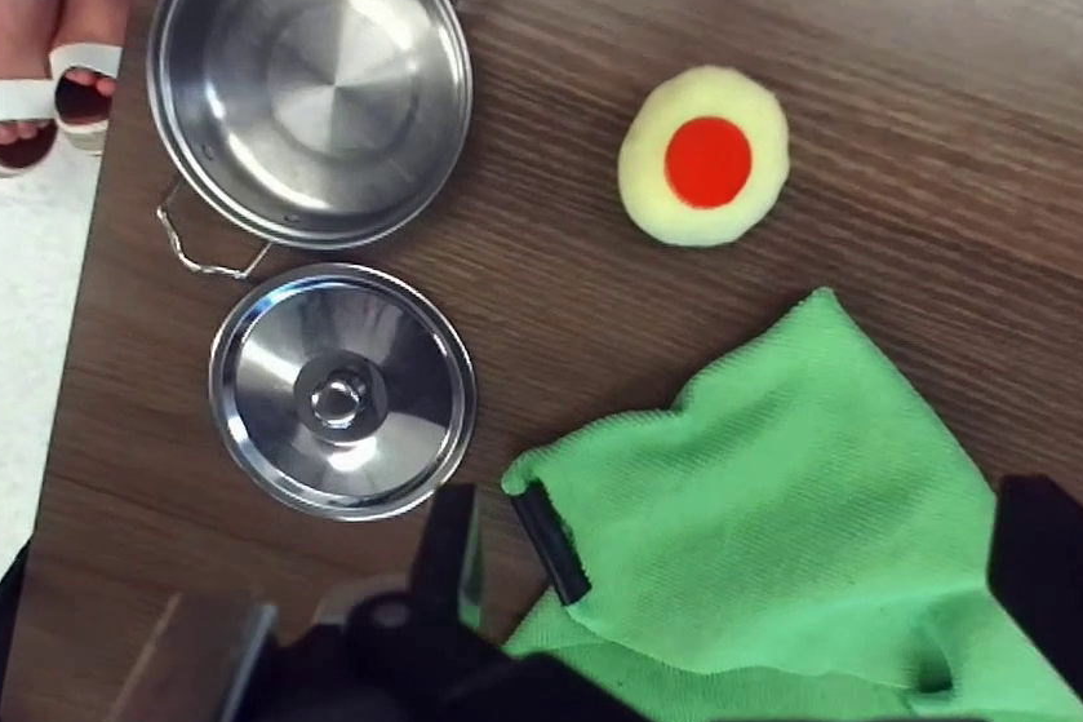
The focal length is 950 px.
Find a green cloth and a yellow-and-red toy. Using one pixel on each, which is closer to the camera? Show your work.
Green cloth: at (786, 499), depth ≈ 33.2 cm
Yellow-and-red toy: at (704, 156), depth ≈ 28.2 cm
Depths: 28.2 < 33.2
Closer to the camera: yellow-and-red toy
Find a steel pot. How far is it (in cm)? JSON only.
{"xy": [309, 87], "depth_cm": 31.0}
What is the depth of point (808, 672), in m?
0.35
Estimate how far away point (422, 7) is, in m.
0.30
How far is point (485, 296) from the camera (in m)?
0.34
